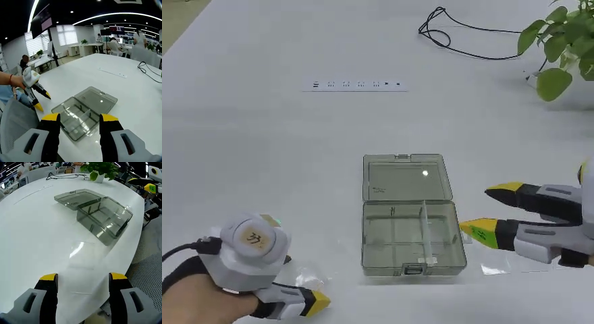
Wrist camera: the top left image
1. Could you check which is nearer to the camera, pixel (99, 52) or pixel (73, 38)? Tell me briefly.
Weighing pixel (99, 52) against pixel (73, 38) for camera distance, the nearer is pixel (99, 52).
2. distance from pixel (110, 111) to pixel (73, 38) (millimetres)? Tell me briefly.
The distance of pixel (110, 111) from pixel (73, 38) is about 5916 mm.
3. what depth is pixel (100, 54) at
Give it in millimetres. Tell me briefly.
Pixel (100, 54) sits 1151 mm from the camera.
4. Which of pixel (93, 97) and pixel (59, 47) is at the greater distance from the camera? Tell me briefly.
Between pixel (93, 97) and pixel (59, 47), the object deeper in the scene is pixel (59, 47).
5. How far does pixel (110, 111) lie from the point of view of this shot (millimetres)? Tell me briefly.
The depth of pixel (110, 111) is 261 mm.
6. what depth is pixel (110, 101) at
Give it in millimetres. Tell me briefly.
Pixel (110, 101) is at a depth of 279 mm.
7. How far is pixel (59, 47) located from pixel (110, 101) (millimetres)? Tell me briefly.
distance from pixel (59, 47) to pixel (110, 101) is roughly 5297 mm
